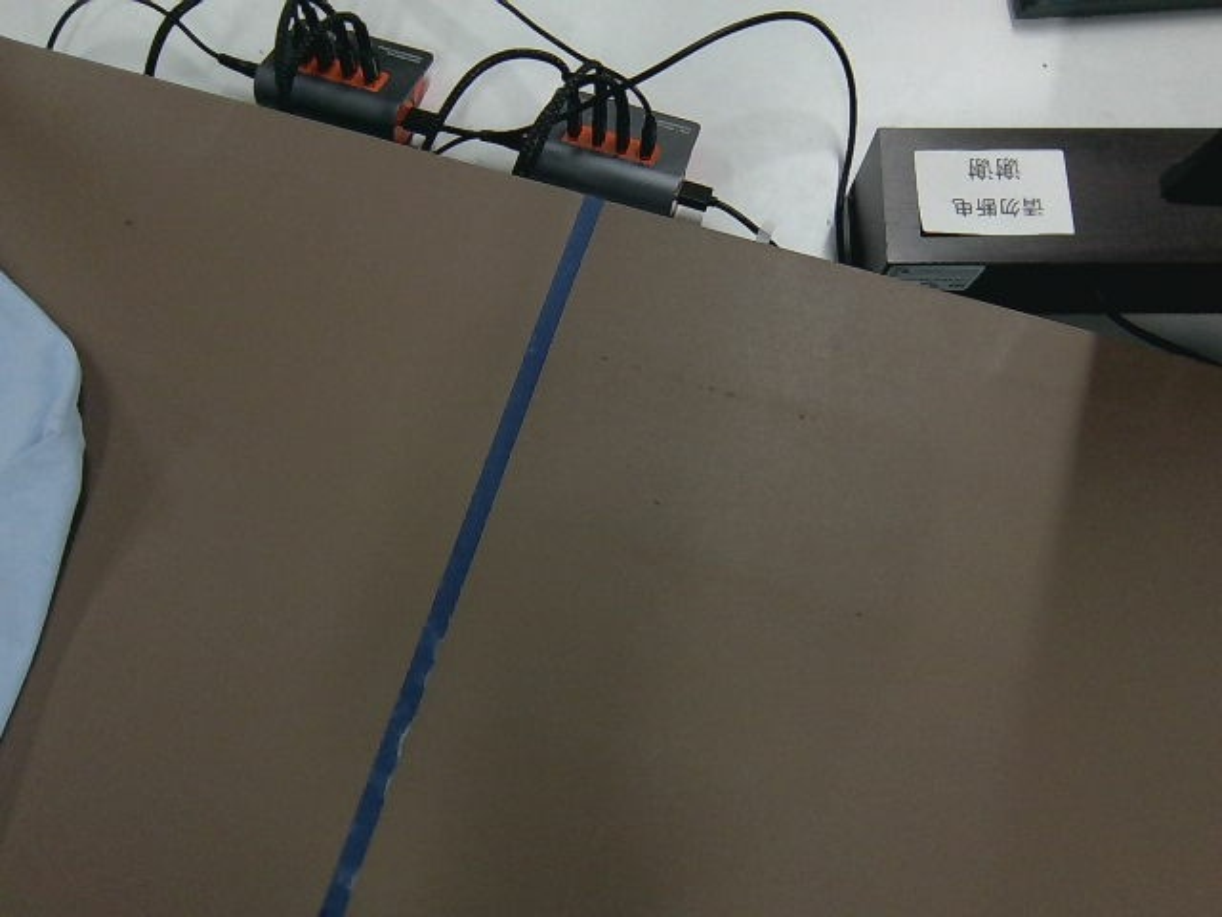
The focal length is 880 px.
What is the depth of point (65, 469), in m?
0.397
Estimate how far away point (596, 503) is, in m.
0.399
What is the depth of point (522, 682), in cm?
38.1
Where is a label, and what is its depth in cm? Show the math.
Position in the image: (974, 191)
Endpoints: (920, 195), (1068, 190)
Apparent span = sqrt((1068 - 920)^2 + (195 - 190)^2) = 148 px
Real span: about 7.9 cm
Depth = focal length * real span / apparent span = 880 * 7.9 / 148 = 47.0 cm
